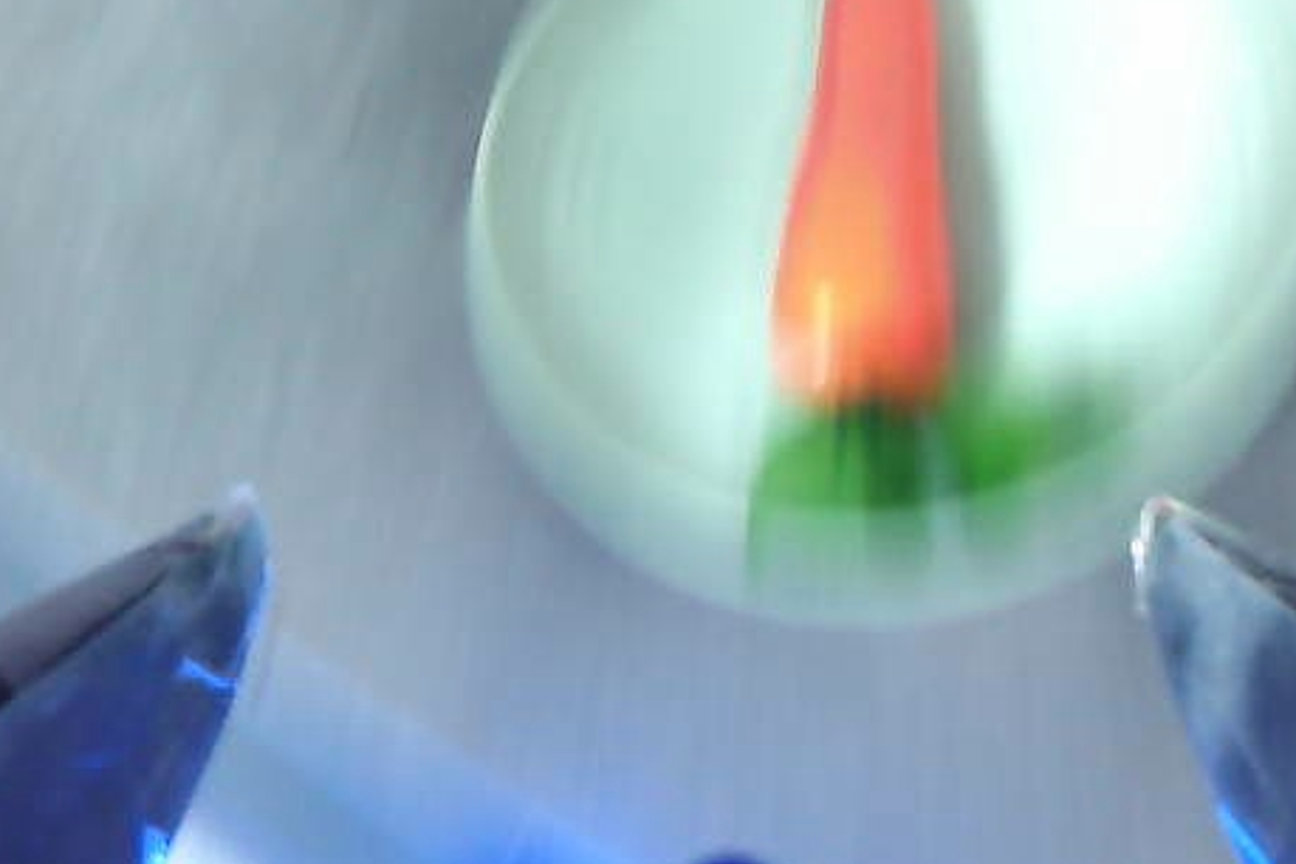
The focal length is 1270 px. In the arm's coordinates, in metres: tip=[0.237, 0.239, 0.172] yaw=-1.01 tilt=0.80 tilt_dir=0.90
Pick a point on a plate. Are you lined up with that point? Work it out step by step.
Plate: at (1144, 97)
Spot straight below the gripper: (949, 668)
Offset right in the image ≈ 0.054 m
Offset up in the image ≈ 0.122 m
Image right, in the arm's axes = (cos(yaw), sin(yaw)) = (cos(-1.01), sin(-1.01)) = (0.532, -0.847)
Image up, in the arm's axes = (-sin(yaw), cos(yaw)) = (0.847, 0.532)
Move = offset right · image right + offset up · image up = 0.054 · (0.532, -0.847) + 0.122 · (0.847, 0.532) = (0.132, 0.019) m
Goal = tip + move = (0.237, 0.239) + (0.132, 0.019) = (0.369, 0.258) m
Distance to move = √(0.132² + 0.019²) = 0.133 m
Lined up (within 0.02 m)? 0.133 ≥ 0.02, so no
